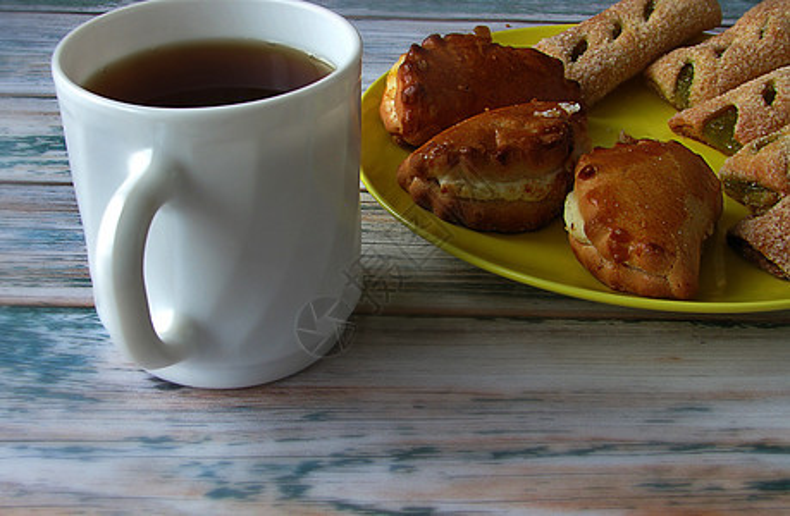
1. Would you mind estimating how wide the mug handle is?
approximately 12 millimeters
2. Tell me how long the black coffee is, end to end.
approximately 77 millimeters
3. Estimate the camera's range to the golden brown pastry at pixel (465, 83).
approximately 491 millimeters
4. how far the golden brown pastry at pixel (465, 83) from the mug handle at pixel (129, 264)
approximately 202 millimeters
